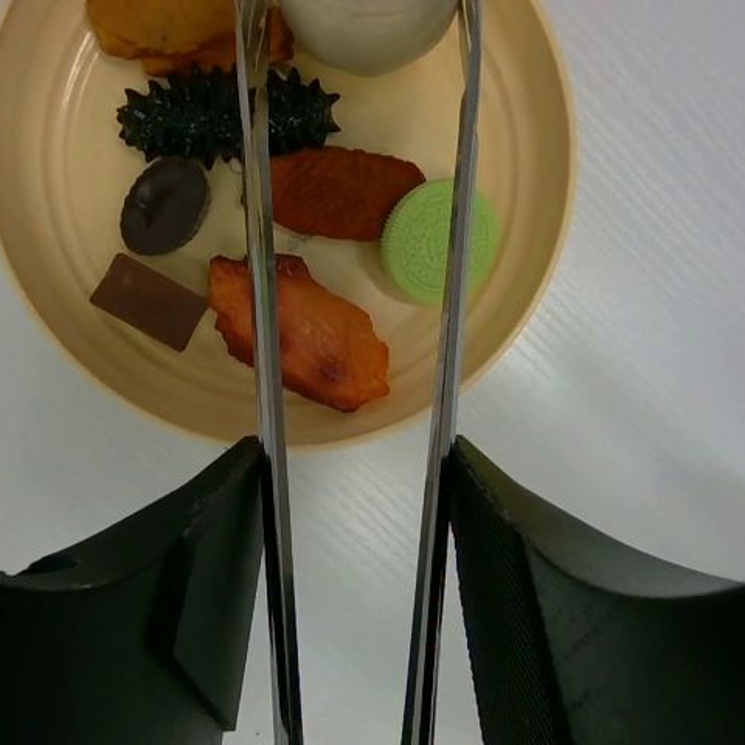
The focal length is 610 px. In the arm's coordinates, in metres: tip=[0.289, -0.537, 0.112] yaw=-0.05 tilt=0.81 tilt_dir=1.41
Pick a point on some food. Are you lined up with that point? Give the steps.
Food: at (332, 193)
Spot straight below the gripper: (335, 413)
Error right in the image ~ 0.000 m
Error up in the image ~ 0.077 m
Image right, in the arm's axes = (cos(yaw), sin(yaw)) = (cos(-0.05), sin(-0.05)) = (0.999, -0.050)
Image up, in the arm's axes = (-sin(yaw), cos(yaw)) = (0.050, 0.999)
Move = error right * image right + error up * image up = 0.000 * (0.999, -0.050) + 0.077 * (0.050, 0.999) = (0.004, 0.077) m
Target = tip + move = (0.289, -0.537) + (0.004, 0.077) = (0.293, -0.460) m
Distance to move = sqrt(0.004**2 + 0.077**2) = 0.077 m
Lined up (within 0.02 m)? 0.077 >= 0.02, so no
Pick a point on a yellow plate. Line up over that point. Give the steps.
Yellow plate: at (59, 171)
Spot straight below the gripper: (335, 413)
Error right in the image ~ -0.095 m
Error up in the image ~ 0.086 m
Image right, in the arm's axes = (cos(yaw), sin(yaw)) = (cos(-0.05), sin(-0.05)) = (0.999, -0.050)
Image up, in the arm's axes = (-sin(yaw), cos(yaw)) = (0.050, 0.999)
Move = error right * image right + error up * image up = -0.095 * (0.999, -0.050) + 0.086 * (0.050, 0.999) = (-0.091, 0.091) m
Target = tip + move = (0.289, -0.537) + (-0.091, 0.091) = (0.198, -0.446) m
Distance to move = sqrt((-0.091)**2 + 0.091**2) = 0.129 m
Lined up before moving (within 0.02 m)? 0.129 >= 0.02, so no
